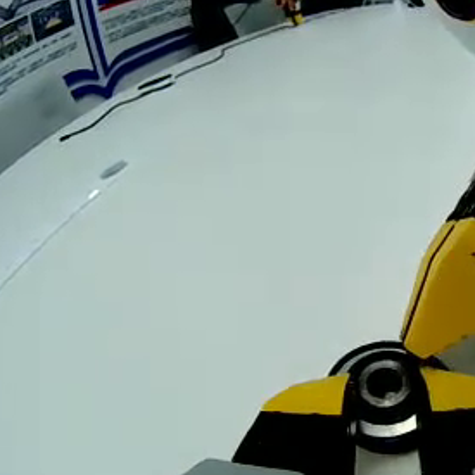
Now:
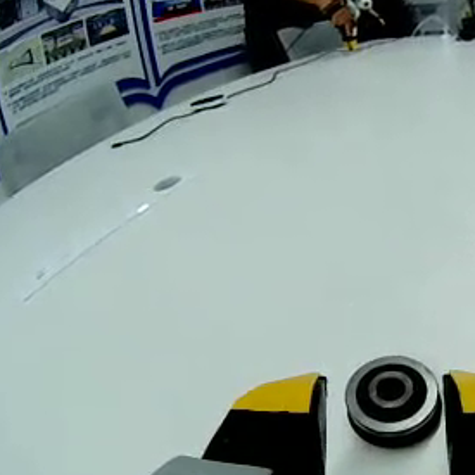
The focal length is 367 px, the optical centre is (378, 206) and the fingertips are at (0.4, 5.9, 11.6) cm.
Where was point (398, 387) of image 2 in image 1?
[388, 381]
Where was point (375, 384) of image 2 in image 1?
[365, 377]
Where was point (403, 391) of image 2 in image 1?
[395, 385]
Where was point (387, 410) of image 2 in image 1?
[380, 407]
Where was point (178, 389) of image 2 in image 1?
[145, 402]
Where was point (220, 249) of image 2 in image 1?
[170, 235]
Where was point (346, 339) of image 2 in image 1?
[319, 327]
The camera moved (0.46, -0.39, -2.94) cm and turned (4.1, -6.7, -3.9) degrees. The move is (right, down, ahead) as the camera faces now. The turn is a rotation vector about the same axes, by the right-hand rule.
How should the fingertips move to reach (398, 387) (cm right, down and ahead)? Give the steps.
Same point in image 1: (388, 381)
Lens distortion: significant, but it mostly cancels in the depth
Corrected for the turn = (388, 381) rotated by (-4.1, 6.7, 3.9) degrees = (419, 418)
Disparity in y = 418 - 387 = 31 px
Pixels from centre = 418 - 206 = 212 px
Depth = (focal length * move down - pixels from centre * move ahead) / disparity = (367 * (-0.39) - 212 * (-2.94)) / 31 = (-143.13 - (-623.28)) / 31 = 480.15 / 31 = 15.5 cm
Right of the camera ≈ 0.9 cm
Down from the camera ≈ 8.4 cm
Offset = (right, down, depth) - fingertips = (0.9, 8.4, 15.5) - (0.4, 5.9, 11.6) = (0.5, 2.5, 3.9) cm
If I closed now, would that point be between the fingertips? no
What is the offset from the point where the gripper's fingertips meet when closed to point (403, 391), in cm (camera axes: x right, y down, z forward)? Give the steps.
Same point in image 1: (395, 385)
Lens distortion: significant, but it mostly cancels in the depth
Corrected for the turn = (395, 385) rotated by (-4.1, 6.7, 3.9) degrees = (426, 423)
Disparity in y = 423 - 391 = 32 px
Pixels from centre = 423 - 206 = 217 px
Depth = (focal length * move down - pixels from centre * move ahead) / disparity = (367 * (-0.39) - 217 * (-2.94)) / 32 = (-143.13 - (-637.98)) / 32 = 494.85 / 32 = 15.5 cm
Right of the camera ≈ 1.1 cm
Down from the camera ≈ 8.6 cm
Offset = (right, down, depth) - fingertips = (1.1, 8.6, 15.5) - (0.4, 5.9, 11.6) = (0.7, 2.7, 3.9) cm
If I closed now, would that point be between the fingertips? no
